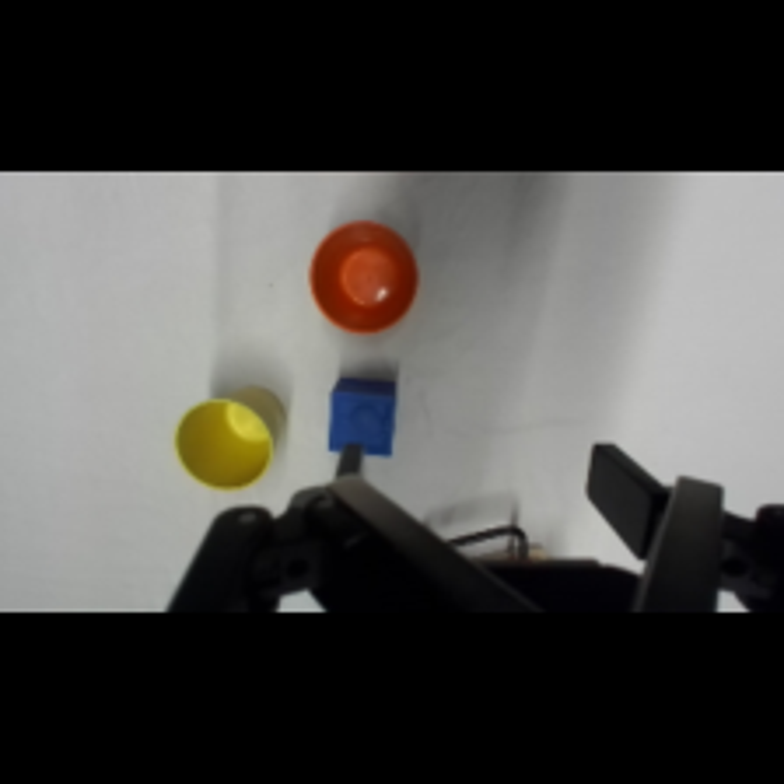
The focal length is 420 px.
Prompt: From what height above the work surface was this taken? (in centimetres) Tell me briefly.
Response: The camera is at 41 centimeters.

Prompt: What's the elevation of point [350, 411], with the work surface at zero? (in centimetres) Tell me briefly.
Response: It's 5 centimeters up.

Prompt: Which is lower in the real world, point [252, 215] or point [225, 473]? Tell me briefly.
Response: It's point [252, 215].

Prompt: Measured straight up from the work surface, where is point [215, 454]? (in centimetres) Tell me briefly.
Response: Its height is 4 centimeters.

